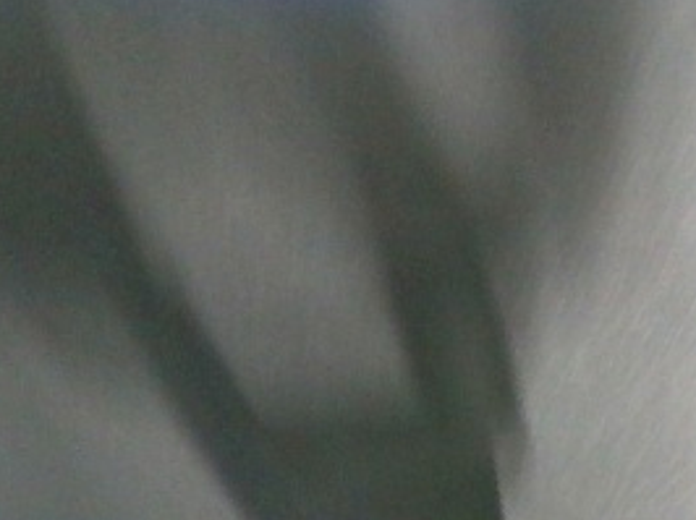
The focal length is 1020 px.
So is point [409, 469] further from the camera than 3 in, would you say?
Yep
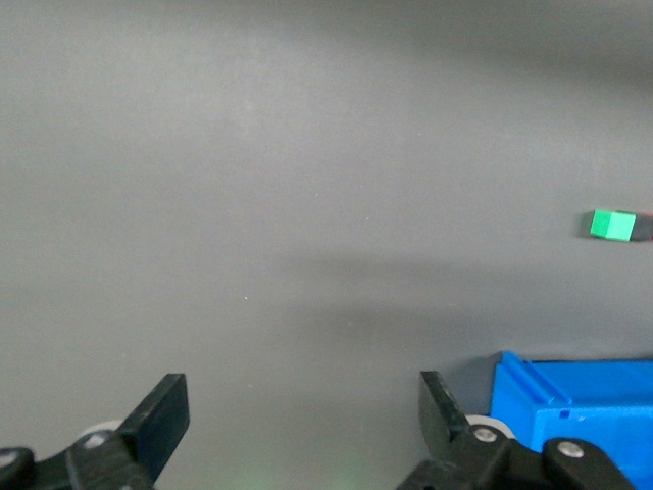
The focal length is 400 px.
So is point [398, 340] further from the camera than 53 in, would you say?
Nope
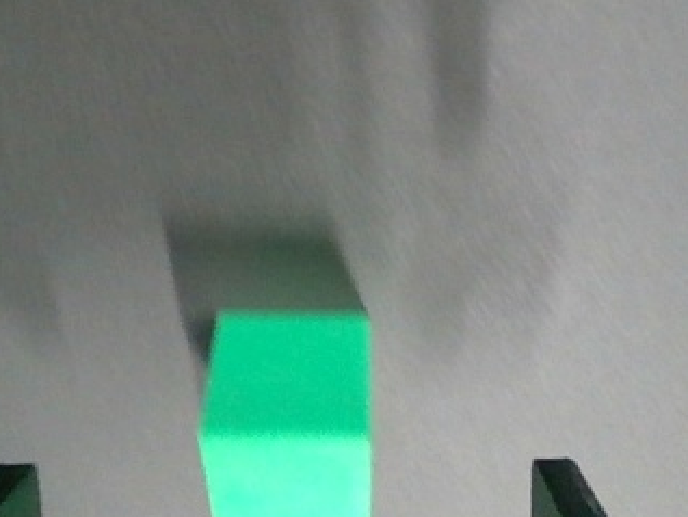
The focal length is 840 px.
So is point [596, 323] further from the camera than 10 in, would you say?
Nope
